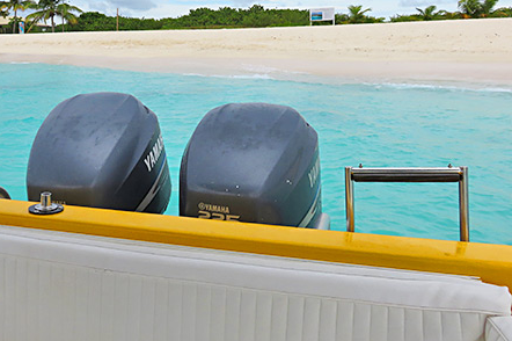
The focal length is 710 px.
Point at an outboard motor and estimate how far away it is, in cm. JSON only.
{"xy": [253, 167], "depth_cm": 322.5}
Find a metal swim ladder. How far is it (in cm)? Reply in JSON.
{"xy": [409, 178], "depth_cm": 250.6}
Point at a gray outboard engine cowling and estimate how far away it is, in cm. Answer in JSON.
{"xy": [101, 154], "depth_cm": 342.8}
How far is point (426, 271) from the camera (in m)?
2.404
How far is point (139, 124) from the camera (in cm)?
366.6
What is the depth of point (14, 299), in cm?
268.9
